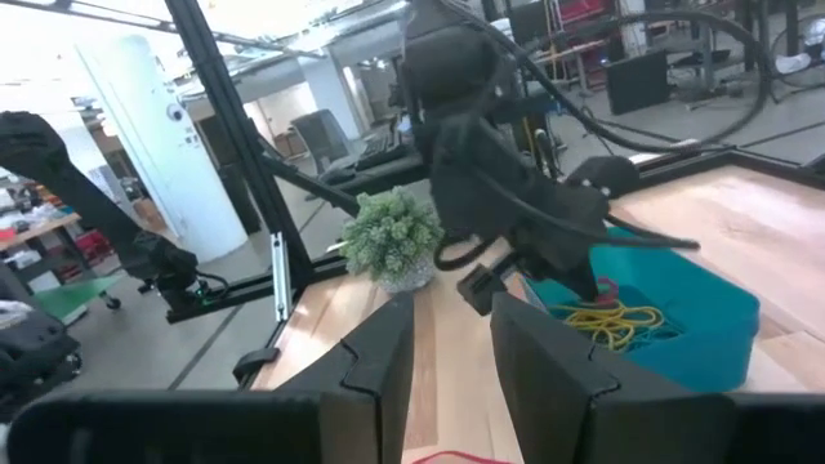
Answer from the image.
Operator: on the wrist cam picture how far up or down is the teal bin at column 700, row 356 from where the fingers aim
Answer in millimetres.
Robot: down: 116 mm
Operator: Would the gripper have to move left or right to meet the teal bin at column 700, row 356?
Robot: right
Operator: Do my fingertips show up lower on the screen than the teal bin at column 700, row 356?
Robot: no
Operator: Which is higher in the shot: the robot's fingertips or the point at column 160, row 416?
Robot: the robot's fingertips
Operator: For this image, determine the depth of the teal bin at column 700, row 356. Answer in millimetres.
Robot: 276 mm
